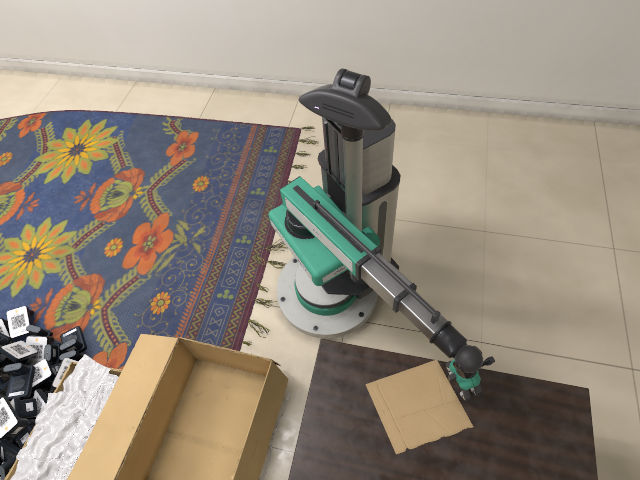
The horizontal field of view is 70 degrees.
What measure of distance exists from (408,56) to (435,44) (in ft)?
0.541

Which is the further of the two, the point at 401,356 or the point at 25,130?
the point at 25,130

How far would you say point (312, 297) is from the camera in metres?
2.010

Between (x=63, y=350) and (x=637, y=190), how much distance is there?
2934mm

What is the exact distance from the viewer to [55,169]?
2.773m

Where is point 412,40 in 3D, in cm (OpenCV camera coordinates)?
(51.6, -111.2, 252.5)

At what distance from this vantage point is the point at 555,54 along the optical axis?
95.04 inches

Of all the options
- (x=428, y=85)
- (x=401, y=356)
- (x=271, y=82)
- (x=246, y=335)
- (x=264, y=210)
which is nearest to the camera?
(x=401, y=356)

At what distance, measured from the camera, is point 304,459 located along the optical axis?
1355 mm

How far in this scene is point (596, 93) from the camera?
254.6 cm

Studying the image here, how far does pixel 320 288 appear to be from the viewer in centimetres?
203.2

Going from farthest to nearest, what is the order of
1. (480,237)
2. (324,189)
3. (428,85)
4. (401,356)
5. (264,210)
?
(428,85)
(264,210)
(480,237)
(324,189)
(401,356)

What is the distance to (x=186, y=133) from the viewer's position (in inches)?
113.00

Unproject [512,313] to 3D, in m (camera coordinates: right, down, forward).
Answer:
(0.871, 0.333, 2.050)

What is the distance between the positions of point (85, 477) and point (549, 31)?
9.363ft

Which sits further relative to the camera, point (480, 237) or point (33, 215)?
point (33, 215)

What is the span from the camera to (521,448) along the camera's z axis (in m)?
1.330

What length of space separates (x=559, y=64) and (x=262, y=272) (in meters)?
1.946

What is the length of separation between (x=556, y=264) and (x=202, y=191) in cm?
189.4

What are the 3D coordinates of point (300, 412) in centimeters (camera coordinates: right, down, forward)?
(-8.1, 71.4, 187.5)

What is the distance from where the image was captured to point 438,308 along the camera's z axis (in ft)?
6.853

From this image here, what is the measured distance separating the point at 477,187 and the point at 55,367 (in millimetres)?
2250

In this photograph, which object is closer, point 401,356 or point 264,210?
point 401,356
